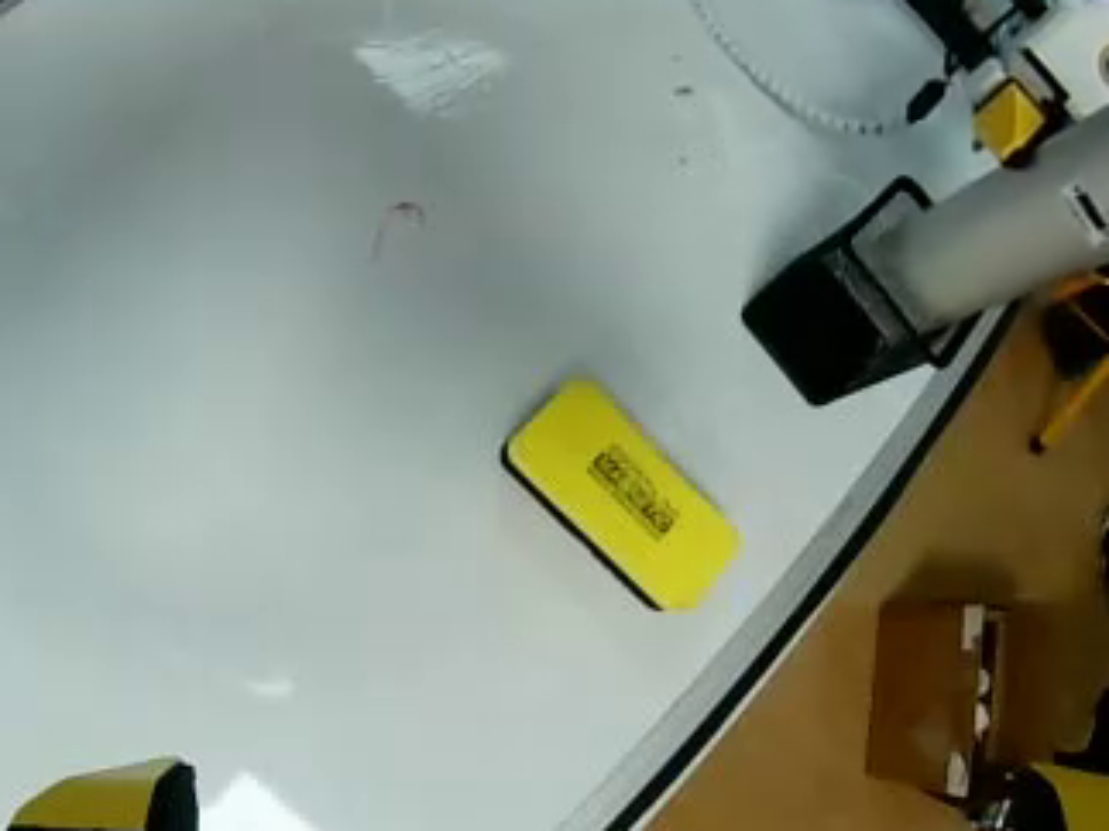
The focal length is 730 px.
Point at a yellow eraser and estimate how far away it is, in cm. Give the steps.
Position in the image: (581, 458)
Opposite edges: (539, 412), (709, 582)
Size in pixels = √((709 − 539)² + (582 − 412)²) = 240 px
Real size ≈ 10.7 cm
Distance from the camera = focal length × real size ÷ size in pixels = 730 × 10.7 ÷ 240 = 32.5 cm
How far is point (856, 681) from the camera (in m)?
1.292
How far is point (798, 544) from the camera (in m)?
0.375
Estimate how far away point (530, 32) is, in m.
0.377
